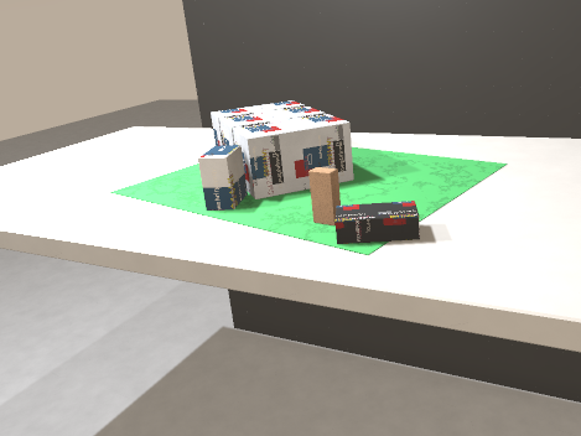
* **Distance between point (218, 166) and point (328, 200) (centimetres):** 15.8 centimetres
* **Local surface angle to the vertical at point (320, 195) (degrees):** 0 degrees
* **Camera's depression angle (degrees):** 20 degrees
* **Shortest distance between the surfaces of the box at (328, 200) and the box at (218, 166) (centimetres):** 12.1 centimetres
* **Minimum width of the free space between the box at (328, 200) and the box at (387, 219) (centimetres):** 0.7 centimetres
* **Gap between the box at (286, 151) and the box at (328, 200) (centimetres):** 11.2 centimetres
